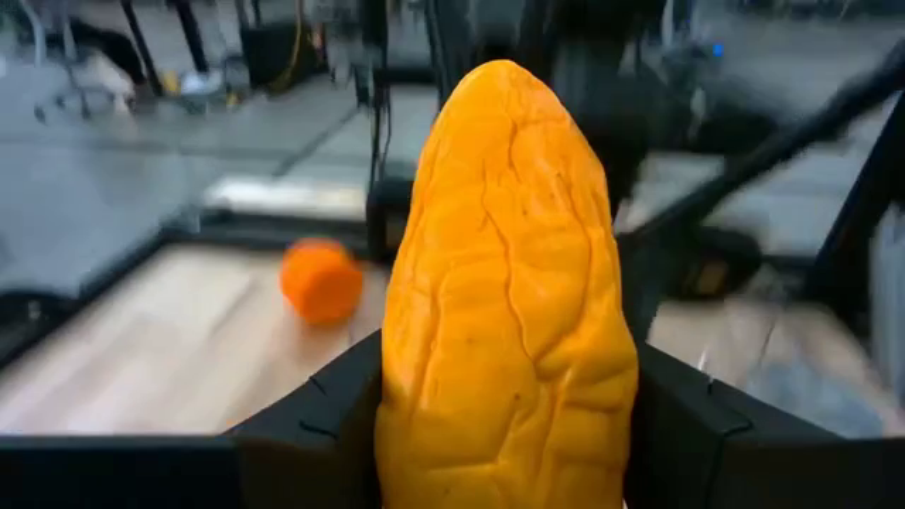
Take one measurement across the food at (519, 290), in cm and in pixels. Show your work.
Real size ≈ 4.1 cm
Edge pixels: (390, 280), (620, 298)
Apparent size = sqrt((620 - 390)^2 + (298 - 280)^2) = 231 px
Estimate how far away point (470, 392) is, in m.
0.069
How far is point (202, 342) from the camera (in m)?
0.421
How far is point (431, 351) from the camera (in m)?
0.073
